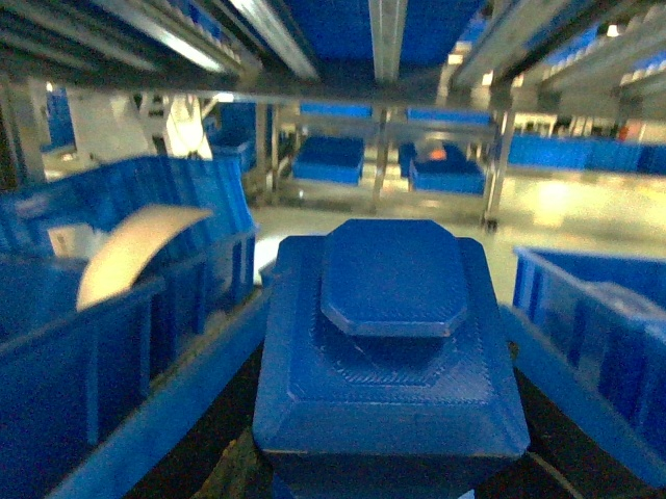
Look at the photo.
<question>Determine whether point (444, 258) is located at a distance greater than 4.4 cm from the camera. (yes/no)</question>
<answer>Yes</answer>
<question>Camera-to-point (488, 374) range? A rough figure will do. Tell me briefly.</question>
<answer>Point (488, 374) lies at roughly 6 cm from the camera.</answer>
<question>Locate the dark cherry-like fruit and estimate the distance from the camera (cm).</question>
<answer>I can't see the dark cherry-like fruit here.</answer>
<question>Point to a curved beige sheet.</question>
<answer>(136, 251)</answer>
